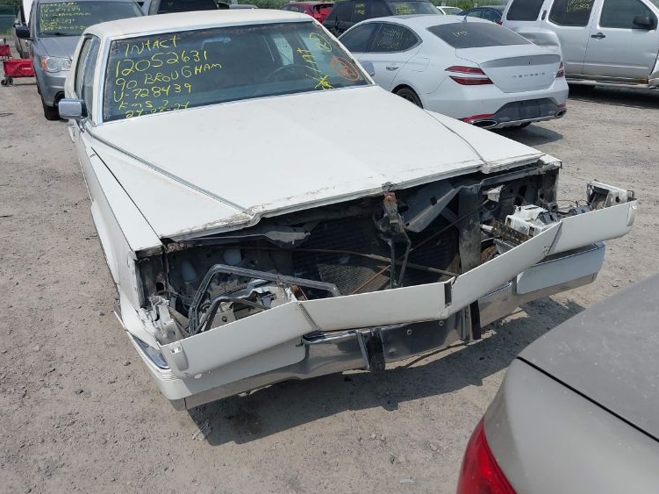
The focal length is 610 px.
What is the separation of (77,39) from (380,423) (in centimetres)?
910

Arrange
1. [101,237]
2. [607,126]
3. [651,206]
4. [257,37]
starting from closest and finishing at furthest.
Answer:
1. [101,237]
2. [257,37]
3. [651,206]
4. [607,126]

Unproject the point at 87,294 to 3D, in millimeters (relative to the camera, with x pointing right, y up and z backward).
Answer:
(-1777, -348, -4460)

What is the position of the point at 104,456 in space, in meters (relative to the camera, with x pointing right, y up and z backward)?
(-1.09, -1.02, -2.94)

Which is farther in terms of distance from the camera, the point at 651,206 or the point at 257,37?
the point at 651,206

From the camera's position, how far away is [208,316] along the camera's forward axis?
2563 millimetres

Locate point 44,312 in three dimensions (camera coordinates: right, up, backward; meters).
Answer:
(-1.98, -0.46, -4.23)

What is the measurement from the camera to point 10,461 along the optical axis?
293 cm

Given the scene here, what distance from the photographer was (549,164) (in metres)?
3.42

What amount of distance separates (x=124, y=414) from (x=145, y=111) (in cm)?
195

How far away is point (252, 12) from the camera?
192 inches

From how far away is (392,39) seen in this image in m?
8.34

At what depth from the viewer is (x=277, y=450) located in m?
2.92

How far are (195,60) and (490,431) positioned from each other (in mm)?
3600

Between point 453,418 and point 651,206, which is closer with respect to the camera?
point 453,418

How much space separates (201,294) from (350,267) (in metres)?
0.84

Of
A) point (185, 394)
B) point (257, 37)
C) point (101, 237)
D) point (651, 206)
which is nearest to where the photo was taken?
point (185, 394)

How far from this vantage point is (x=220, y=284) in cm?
279

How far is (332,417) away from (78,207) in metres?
4.23

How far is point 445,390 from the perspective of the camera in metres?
3.27

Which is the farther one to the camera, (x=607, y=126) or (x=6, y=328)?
(x=607, y=126)

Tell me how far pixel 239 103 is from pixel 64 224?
8.70 feet

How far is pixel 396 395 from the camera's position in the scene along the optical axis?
3250 mm
